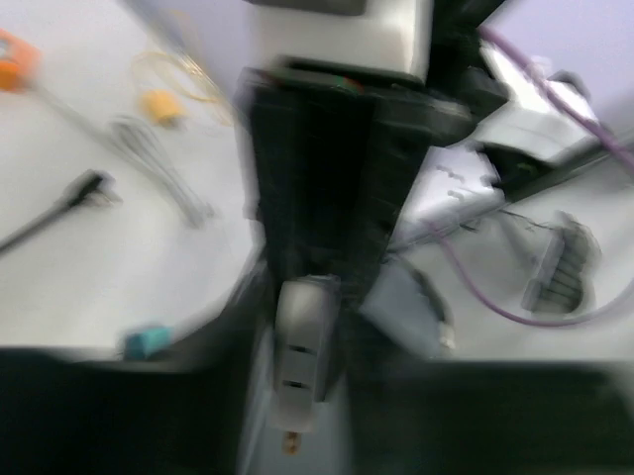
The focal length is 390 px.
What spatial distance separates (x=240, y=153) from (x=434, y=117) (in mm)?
621

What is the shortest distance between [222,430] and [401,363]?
0.035 m

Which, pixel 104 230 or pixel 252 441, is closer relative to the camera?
pixel 252 441

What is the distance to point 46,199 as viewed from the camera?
1.313 feet

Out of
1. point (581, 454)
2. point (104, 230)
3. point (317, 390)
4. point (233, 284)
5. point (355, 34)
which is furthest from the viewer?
point (233, 284)

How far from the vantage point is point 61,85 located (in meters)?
0.469

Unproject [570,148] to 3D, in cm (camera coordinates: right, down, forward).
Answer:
(24.9, -8.9, 37.6)

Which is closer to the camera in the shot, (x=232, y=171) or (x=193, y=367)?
(x=193, y=367)

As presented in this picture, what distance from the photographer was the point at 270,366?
5.30 inches

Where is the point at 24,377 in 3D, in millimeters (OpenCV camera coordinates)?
(-25, 12, 33)

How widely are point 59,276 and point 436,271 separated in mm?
891

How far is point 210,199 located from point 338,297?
0.496 meters

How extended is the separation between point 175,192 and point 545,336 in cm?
90.3

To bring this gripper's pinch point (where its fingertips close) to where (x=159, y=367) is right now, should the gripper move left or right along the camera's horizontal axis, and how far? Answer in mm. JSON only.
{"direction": "left", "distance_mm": 21}

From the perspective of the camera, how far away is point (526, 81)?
12.46 inches

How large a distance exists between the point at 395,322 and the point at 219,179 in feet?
1.597

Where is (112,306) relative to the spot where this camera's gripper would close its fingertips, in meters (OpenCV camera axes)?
(-0.209, 0.052, 0.258)

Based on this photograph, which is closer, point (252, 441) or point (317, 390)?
point (252, 441)

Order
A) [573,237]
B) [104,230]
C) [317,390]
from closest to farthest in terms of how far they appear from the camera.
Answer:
1. [317,390]
2. [104,230]
3. [573,237]

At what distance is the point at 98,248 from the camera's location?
42.1cm

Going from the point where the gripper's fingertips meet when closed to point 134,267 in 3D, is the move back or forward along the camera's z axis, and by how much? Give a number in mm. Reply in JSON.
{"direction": "forward", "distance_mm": 295}

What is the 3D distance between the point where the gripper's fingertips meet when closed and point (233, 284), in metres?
0.416

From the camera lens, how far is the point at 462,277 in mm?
1032

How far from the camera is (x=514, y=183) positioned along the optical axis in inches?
17.32

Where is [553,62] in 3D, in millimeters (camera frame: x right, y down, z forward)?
(397, -297, 641)

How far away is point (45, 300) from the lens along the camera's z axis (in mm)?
362

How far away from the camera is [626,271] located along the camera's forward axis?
2.843 ft
